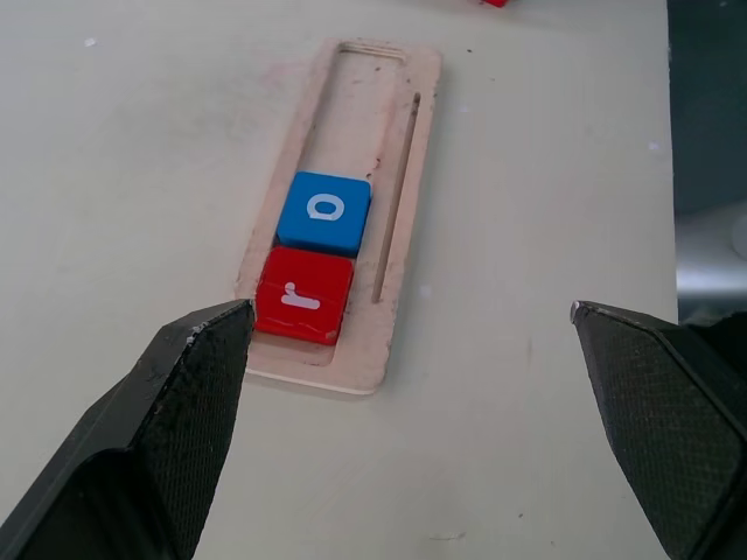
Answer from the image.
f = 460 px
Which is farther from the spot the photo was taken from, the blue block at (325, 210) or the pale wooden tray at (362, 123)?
the pale wooden tray

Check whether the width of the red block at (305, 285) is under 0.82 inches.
no

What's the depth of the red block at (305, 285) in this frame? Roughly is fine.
7 inches

